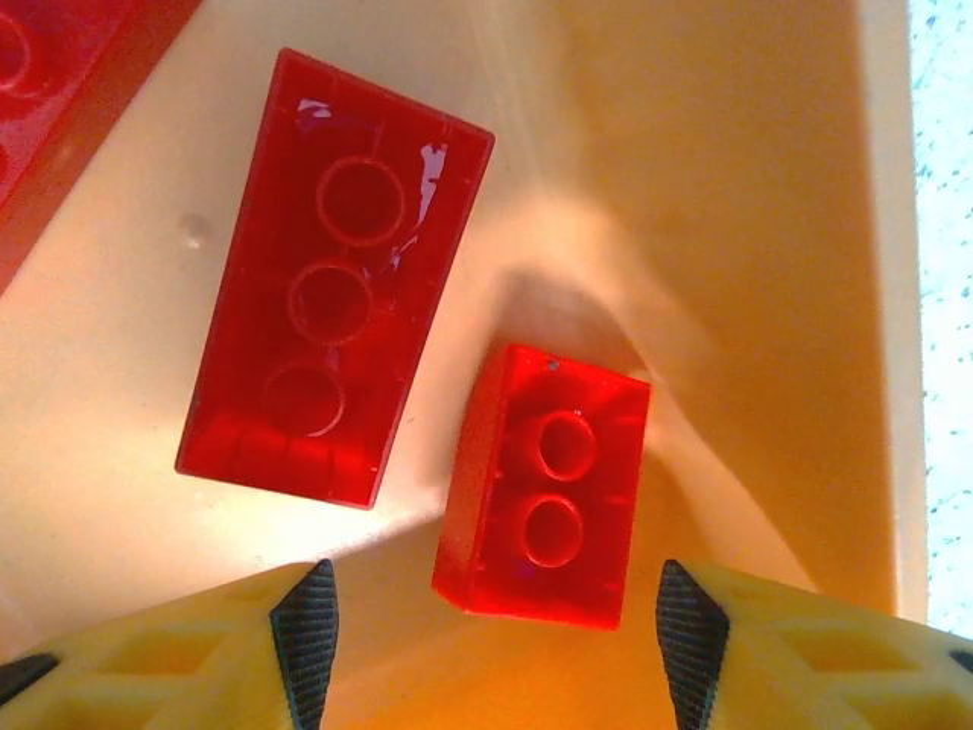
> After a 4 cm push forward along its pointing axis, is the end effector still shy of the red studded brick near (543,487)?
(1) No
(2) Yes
(1)
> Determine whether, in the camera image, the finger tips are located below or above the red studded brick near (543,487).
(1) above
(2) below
(2)
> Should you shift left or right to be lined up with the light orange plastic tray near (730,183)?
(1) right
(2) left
(1)
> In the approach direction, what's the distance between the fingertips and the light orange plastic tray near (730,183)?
15 mm
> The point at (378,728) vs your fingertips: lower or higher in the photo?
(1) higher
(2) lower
(2)
